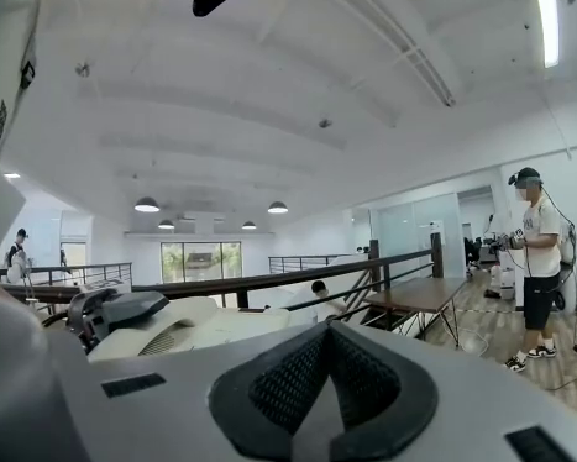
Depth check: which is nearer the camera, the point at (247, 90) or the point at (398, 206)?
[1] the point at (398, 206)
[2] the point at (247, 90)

[2]

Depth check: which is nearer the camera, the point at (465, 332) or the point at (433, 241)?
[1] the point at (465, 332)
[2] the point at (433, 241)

[1]

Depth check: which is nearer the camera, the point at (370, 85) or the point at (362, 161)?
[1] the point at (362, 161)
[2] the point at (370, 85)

[2]

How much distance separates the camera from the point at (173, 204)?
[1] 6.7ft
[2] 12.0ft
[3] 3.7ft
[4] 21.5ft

[4]

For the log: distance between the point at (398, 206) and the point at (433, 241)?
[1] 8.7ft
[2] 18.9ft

[1]

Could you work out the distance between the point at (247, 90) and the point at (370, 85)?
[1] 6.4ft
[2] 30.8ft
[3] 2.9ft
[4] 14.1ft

[1]

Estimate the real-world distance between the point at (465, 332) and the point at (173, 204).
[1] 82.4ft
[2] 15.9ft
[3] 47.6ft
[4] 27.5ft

[4]

